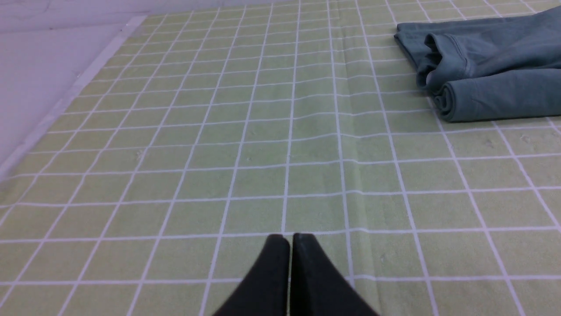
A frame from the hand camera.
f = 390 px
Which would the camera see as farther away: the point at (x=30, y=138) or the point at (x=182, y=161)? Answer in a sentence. That's the point at (x=30, y=138).
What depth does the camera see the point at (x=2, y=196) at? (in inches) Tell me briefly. Roughly 14.3 in from the viewpoint.
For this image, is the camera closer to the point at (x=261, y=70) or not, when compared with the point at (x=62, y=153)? No
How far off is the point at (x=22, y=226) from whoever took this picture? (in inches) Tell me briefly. Roughly 13.0 in from the viewpoint.
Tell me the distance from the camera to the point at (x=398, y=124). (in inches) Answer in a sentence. That's 15.1 in.
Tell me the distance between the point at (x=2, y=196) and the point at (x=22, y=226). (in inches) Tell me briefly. 2.2 in or so.
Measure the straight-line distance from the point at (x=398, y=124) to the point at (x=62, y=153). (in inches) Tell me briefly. Roughly 13.4 in.
